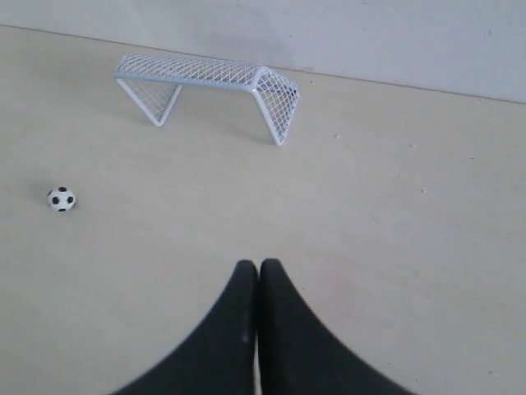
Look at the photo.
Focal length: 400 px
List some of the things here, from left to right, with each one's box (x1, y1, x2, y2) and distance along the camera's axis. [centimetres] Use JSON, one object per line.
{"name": "black and white ball", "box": [47, 187, 76, 212], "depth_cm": 57.1}
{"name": "white toy soccer goal", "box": [114, 54, 299, 146], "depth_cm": 65.2}

